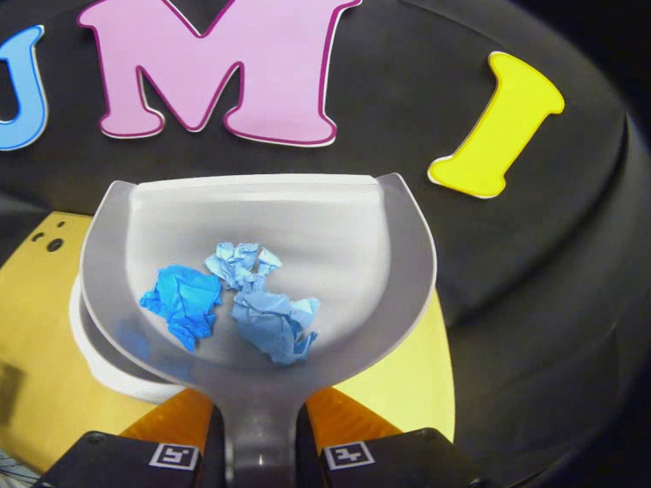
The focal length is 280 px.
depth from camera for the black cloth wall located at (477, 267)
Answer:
24.1 in or so.
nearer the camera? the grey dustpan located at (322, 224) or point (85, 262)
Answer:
That would be point (85, 262).
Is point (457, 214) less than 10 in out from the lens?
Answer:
No
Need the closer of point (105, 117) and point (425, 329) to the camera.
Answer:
Point (105, 117).
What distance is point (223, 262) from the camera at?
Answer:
Point (223, 262) sits about 6.3 in away.
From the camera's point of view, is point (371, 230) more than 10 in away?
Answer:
No
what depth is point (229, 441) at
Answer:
Point (229, 441) sits about 2.7 in away.
